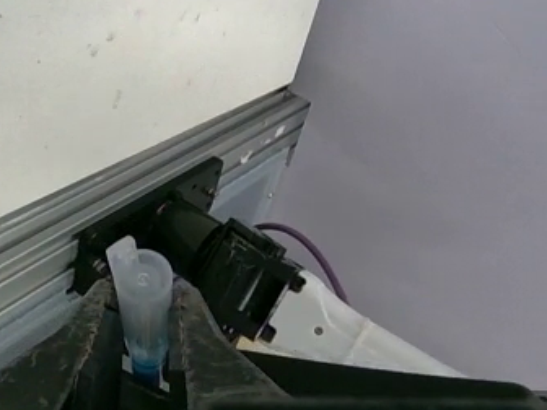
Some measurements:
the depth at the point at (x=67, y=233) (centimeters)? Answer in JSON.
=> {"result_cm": 47.3}
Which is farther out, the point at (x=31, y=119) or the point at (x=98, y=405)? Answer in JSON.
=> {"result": "point at (x=31, y=119)"}
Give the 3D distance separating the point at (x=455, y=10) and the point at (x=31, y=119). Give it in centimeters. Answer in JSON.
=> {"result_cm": 46.7}
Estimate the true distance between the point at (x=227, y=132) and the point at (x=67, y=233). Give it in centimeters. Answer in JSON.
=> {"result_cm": 22.9}
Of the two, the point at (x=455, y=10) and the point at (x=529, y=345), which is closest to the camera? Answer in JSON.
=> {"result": "point at (x=455, y=10)"}
